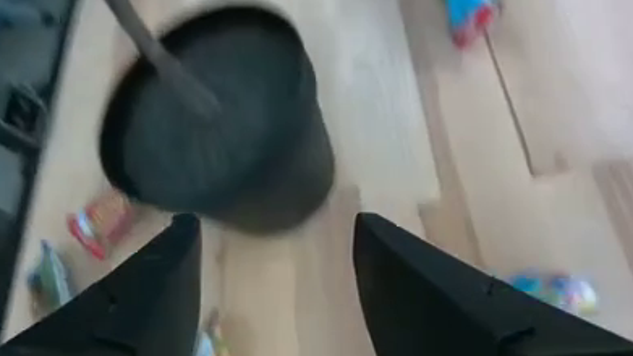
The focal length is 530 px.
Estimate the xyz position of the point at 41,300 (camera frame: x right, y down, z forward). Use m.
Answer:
(-0.184, 0.082, 0.335)

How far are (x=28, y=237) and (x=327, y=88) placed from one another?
10.46 inches

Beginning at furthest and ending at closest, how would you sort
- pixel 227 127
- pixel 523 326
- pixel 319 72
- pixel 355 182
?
pixel 319 72
pixel 355 182
pixel 227 127
pixel 523 326

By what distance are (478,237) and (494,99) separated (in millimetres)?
81

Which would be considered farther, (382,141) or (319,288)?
(382,141)

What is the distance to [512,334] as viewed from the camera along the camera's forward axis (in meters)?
0.07

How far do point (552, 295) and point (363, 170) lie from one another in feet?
0.38

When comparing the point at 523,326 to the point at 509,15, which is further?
the point at 509,15

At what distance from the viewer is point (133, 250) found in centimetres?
35.5

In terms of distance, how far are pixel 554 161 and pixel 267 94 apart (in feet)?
0.48

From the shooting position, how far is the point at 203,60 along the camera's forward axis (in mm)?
279

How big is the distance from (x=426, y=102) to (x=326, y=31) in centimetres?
10.0

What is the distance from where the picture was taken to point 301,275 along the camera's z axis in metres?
0.30

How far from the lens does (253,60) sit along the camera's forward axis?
10.49 inches

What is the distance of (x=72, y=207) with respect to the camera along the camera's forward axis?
393 mm

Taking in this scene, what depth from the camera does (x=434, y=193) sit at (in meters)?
0.29

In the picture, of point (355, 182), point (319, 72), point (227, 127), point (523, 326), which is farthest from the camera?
point (319, 72)

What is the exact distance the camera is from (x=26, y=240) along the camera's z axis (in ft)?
1.31

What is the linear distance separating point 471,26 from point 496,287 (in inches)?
10.50

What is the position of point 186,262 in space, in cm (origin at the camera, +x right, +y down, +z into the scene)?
(-2.1, 1.4, 8.4)

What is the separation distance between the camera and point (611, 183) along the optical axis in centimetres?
26.6

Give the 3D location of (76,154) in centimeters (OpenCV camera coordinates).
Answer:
(-20.1, -1.9, 42.0)

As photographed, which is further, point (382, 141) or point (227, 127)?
point (382, 141)
